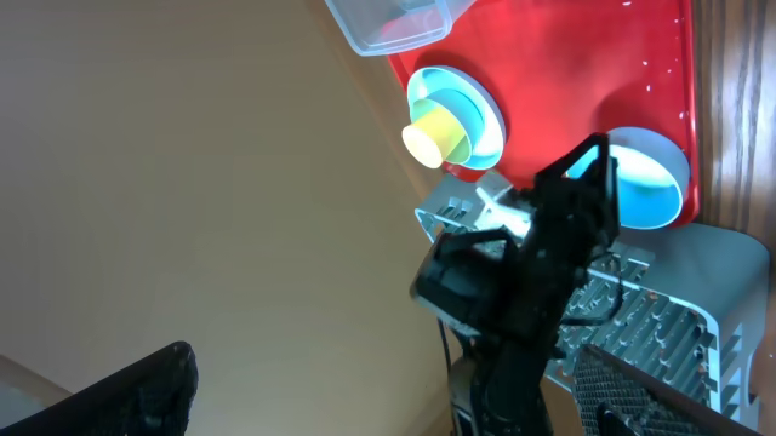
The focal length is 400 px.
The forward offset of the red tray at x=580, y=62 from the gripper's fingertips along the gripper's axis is 36 cm.
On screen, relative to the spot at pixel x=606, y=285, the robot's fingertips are lower.
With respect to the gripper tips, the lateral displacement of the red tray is 20 cm to the right.
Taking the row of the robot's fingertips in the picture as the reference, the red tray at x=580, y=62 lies above it.
